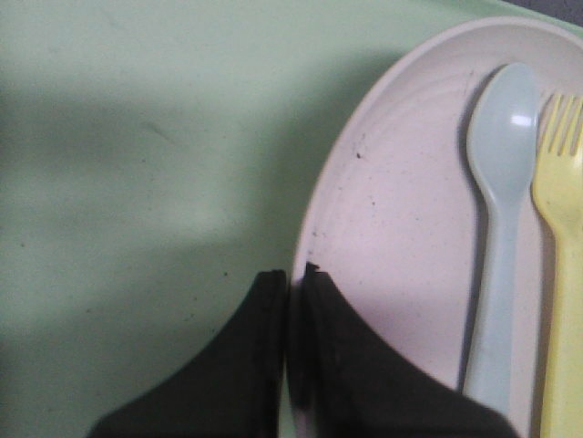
What distance separates the surface at column 198, row 157 from the camera (centimetres)?
Around 16.1 cm.
the surface at column 137, row 293 or the surface at column 195, row 369 nearer to camera
The surface at column 195, row 369 is closer.
What is the distance between the camera and the surface at column 551, row 307 (centimetres)?
Its depth is about 20.7 cm.
